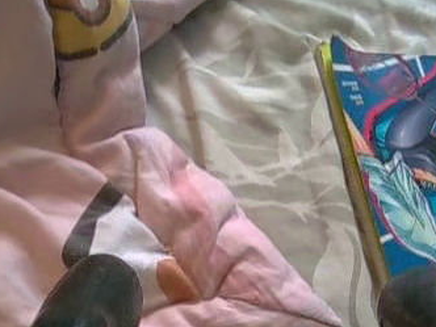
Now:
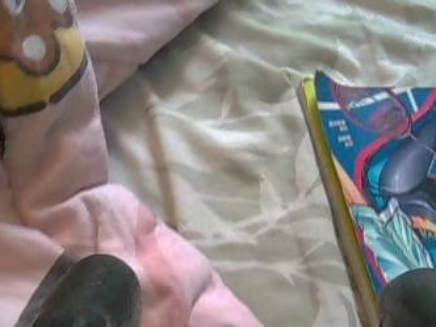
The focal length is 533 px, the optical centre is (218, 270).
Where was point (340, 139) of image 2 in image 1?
[352, 98]
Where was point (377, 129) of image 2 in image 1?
[386, 91]
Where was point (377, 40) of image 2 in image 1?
[391, 11]
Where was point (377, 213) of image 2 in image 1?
[382, 163]
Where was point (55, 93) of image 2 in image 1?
[105, 42]
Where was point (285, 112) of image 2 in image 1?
[303, 72]
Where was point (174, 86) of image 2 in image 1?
[203, 45]
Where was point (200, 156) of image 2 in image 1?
[225, 108]
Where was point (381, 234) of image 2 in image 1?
[385, 181]
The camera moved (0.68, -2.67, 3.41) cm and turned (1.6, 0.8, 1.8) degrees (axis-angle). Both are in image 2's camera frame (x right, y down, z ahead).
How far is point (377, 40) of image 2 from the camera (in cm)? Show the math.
Match in image 1: (391, 11)
Lens distortion: too large to triangulate
Estimated depth ≈ 36.9 cm
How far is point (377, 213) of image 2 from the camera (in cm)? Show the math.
Match in image 1: (382, 163)
Lens distortion: small
Corrected for the turn = (382, 163) rotated by (-1.6, -0.8, -1.8) degrees = (370, 174)
Parallax in y = 174 - 213 = -39 px
Pixels from centre = 174 - 270 = -96 px
Depth = (focal length * move down - pixels from centre * move ahead) / parallax = (533 * (-2.67) - (-96) * 3.41) / (-39) = (-1423.11 - (-327.36)) / (-39) = -1095.75 / (-39) = 28.1 cm
